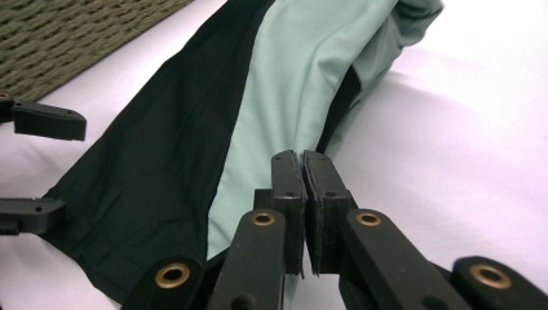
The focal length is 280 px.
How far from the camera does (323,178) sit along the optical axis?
86mm

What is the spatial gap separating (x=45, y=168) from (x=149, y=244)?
12.9cm

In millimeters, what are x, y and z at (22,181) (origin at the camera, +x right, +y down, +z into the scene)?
(-198, 21, 220)

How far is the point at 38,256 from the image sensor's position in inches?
7.07

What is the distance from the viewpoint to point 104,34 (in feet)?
0.992

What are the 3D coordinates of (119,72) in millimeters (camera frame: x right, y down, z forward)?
(-161, -86, 293)

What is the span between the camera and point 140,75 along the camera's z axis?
284 millimetres

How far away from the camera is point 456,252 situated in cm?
14.8

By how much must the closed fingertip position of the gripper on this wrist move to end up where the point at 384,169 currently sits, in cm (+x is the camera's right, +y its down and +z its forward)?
(6.4, 0.3, 7.1)

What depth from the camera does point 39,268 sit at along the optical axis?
0.573 feet

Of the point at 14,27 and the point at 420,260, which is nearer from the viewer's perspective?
the point at 420,260

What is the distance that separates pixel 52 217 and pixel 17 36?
0.647ft

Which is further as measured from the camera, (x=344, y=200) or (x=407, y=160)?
(x=407, y=160)

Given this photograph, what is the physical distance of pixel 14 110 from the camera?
0.592 ft

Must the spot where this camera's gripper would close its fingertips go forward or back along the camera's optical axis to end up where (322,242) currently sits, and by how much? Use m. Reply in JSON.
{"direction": "back", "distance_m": 0.035}

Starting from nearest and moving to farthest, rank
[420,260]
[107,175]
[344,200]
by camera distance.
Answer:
[420,260] → [344,200] → [107,175]

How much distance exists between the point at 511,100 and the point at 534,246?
112 mm

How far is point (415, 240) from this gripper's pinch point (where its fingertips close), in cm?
9.1

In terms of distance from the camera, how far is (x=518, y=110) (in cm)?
19.7

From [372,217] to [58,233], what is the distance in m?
0.204

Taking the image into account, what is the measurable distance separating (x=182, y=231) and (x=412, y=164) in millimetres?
153

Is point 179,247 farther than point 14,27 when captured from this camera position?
No

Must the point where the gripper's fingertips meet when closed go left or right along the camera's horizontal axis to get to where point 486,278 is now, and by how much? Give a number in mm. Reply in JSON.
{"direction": "right", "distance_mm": 32}

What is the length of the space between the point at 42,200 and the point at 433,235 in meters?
0.217

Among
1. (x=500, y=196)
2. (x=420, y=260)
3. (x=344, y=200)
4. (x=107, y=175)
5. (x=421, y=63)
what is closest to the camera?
(x=420, y=260)

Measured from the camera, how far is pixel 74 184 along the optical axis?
204mm

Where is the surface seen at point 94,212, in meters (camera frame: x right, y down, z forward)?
(-0.121, 0.039, 0.189)
